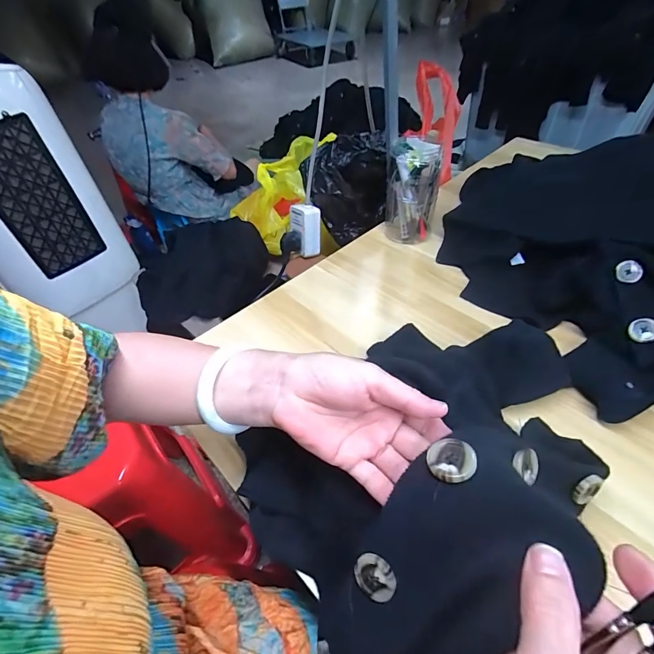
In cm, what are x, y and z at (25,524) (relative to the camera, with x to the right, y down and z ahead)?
(-14.3, 9.4, 17.4)

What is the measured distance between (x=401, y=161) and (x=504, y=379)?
374 millimetres

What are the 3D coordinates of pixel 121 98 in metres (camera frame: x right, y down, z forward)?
(-0.700, -0.778, 1.245)

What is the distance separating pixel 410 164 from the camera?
1.893ft

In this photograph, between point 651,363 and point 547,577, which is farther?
point 651,363

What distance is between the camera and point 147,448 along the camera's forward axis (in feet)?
2.184

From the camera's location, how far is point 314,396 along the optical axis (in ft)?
0.765

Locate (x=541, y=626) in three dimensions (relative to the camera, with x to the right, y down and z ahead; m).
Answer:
(0.082, 0.114, 0.139)

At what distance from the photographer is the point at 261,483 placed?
1.032 ft

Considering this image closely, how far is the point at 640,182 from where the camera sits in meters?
0.473

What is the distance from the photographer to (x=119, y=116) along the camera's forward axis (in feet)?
4.171

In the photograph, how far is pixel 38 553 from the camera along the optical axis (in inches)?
6.72

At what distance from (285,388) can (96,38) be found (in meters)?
1.523

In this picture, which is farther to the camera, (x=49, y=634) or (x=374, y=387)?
(x=374, y=387)

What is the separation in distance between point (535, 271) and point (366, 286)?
241 mm

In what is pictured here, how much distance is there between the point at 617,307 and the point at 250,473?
441mm

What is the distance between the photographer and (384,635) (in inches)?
8.66

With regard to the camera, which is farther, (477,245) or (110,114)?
(110,114)

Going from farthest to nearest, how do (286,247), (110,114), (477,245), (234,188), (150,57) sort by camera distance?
(234,188)
(110,114)
(150,57)
(286,247)
(477,245)

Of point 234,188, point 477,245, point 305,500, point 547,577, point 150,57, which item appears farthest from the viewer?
point 234,188

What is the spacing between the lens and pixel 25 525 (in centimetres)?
17.4

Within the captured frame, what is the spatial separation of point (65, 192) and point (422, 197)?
95.2 centimetres

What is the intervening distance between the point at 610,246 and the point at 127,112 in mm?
1457
